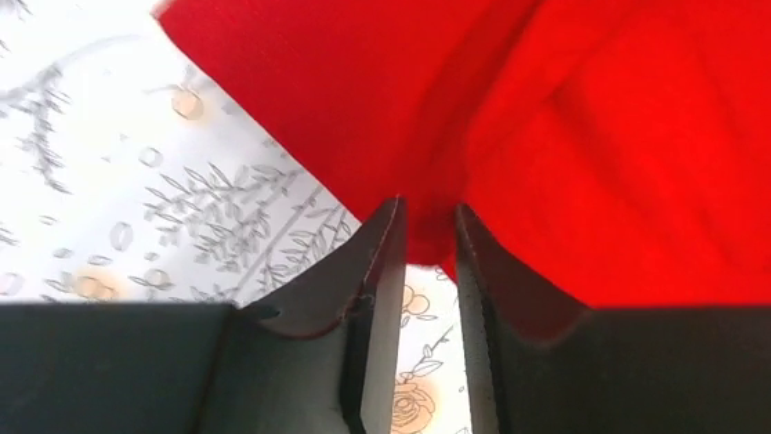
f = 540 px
From which side should air be blown at the red cloth located at [594, 28] to move it away from the photo's middle, right or left?

left

Of the two upright gridlines in a rule-of-thirds overlay, which one, left or right, is closer to the red cloth located at [594, 28]?

right

